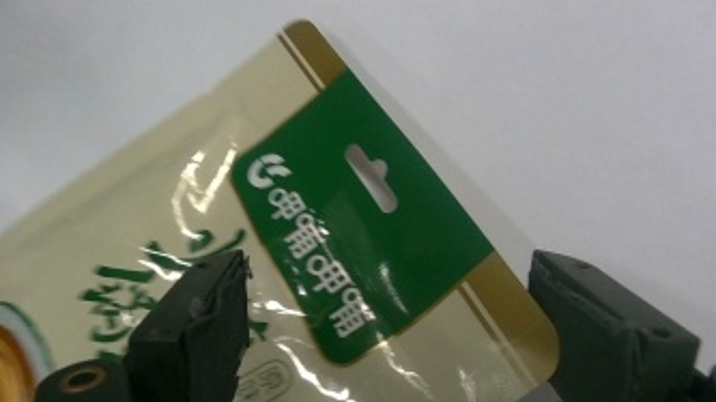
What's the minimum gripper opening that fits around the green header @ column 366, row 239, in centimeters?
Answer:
Roughly 4.7cm.
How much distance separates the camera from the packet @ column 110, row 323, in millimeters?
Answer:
Roughly 126mm.
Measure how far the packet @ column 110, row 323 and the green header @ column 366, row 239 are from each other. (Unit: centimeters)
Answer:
Roughly 7.3cm.
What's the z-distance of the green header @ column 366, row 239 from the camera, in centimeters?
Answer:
Roughly 12.0cm.
